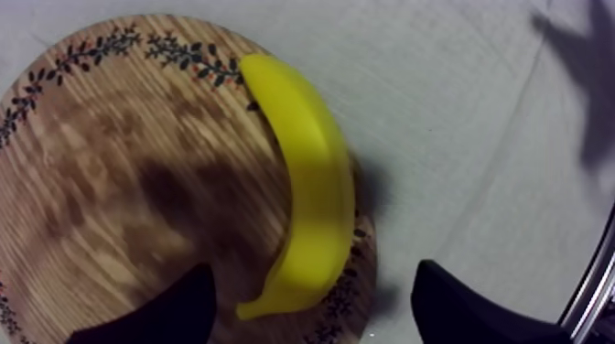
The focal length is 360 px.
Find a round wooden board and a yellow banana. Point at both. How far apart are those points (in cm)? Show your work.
Round wooden board: at (100, 183), depth ~ 21.9 cm
Yellow banana: at (310, 174), depth ~ 18.8 cm
Gap in the image plane ~ 14.7 cm
Depth gap = 21.9 - 18.8 = 3.1 cm
Total distance = sqrt(gap in the image plane**2 + depth gap**2) = sqrt(14.7**2 + 3.1**2) = 15.0 cm
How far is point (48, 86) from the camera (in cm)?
20.9
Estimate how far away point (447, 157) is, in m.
0.227
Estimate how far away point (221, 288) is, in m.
0.223
